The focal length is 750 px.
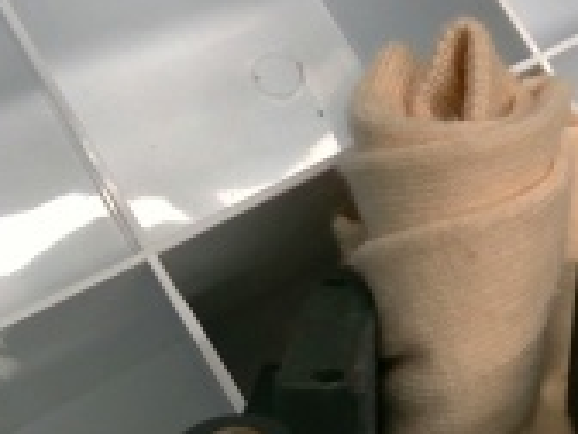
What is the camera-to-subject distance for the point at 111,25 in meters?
0.17

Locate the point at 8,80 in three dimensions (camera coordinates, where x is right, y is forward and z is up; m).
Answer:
(-0.054, 0.160, 0.026)

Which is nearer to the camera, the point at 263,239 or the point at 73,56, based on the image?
the point at 263,239

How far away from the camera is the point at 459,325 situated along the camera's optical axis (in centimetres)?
7.3

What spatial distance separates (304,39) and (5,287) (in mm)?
78

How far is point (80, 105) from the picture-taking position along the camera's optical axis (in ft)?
0.52

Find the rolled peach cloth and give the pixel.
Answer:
(476, 297)

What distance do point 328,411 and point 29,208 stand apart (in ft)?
0.34

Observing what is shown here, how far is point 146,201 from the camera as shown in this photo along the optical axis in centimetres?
15.3

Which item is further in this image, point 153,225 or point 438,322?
point 153,225

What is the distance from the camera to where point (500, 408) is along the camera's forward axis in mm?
74

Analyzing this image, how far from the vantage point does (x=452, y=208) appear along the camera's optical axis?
0.07m

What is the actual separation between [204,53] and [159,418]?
7.5 centimetres

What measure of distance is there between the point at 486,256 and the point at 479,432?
0.02m

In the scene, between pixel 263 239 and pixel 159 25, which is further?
pixel 159 25

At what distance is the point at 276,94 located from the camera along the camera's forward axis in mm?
162

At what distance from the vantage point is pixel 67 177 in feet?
0.51

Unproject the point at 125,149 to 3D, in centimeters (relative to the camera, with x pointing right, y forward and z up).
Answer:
(-3.1, 15.7, 1.3)
